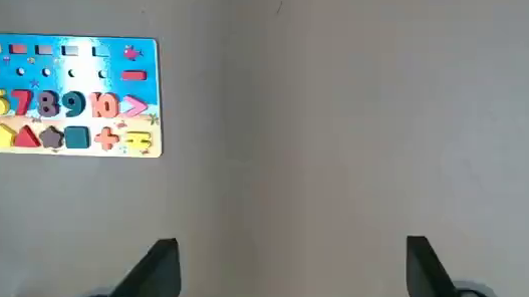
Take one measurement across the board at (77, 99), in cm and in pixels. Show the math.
True size ≈ 17.9 cm
Edges: (76, 154), (79, 36)
Apparent size = √((79 − 76)² + (154 − 36)²) = 118 px
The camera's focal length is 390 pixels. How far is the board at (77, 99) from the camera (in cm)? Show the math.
Distance = focal length × true size / apparent size = 390 × 17.9 / 118 = 59.2 cm
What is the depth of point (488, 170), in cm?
57.9
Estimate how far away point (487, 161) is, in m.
0.576
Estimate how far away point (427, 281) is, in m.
0.109
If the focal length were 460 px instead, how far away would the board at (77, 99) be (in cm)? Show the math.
Distance = focal length × true size / apparent size = 460 × 17.9 / 118 = 69.8 cm
